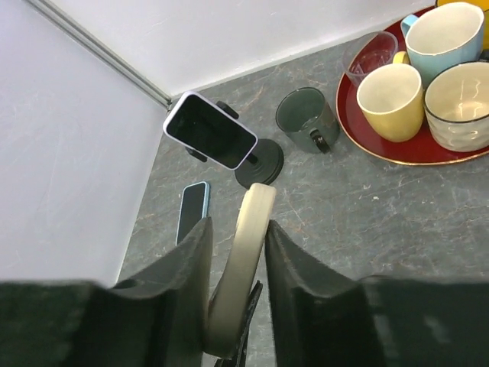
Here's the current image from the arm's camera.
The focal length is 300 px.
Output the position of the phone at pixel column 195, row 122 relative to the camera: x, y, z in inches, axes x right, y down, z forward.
[-2.7, -3.5, 17.2]
